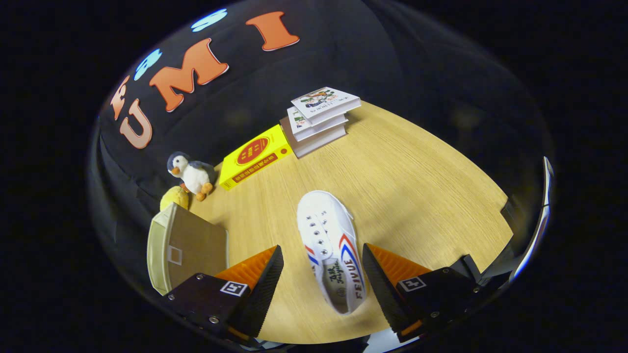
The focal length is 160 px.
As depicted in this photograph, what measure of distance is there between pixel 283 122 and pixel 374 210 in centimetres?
47.9

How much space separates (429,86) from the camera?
1.641 feet

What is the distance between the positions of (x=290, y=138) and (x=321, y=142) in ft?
0.309

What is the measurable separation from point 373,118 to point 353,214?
35.3 centimetres

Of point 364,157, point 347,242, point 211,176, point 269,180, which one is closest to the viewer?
point 347,242

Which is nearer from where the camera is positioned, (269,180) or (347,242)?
(347,242)

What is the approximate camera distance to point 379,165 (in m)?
0.324

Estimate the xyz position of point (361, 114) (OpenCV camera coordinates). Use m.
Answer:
(0.138, -0.261, 0.481)

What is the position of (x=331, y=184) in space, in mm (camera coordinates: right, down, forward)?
(24, 4, 339)

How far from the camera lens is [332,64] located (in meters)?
0.519

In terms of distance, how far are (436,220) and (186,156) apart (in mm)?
740

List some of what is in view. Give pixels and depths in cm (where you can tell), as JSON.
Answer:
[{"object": "white shoe", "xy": [329, 249], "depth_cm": 19.2}, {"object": "wooden bench", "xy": [417, 186], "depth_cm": 26.0}, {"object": "tan storage box", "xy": [184, 249]}]

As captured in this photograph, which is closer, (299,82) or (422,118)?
(299,82)

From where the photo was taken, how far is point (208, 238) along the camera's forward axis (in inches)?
10.62

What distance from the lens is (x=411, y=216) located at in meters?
0.230

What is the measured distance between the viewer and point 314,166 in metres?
0.393

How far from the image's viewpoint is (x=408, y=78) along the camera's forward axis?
0.542 meters

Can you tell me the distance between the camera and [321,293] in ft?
0.630
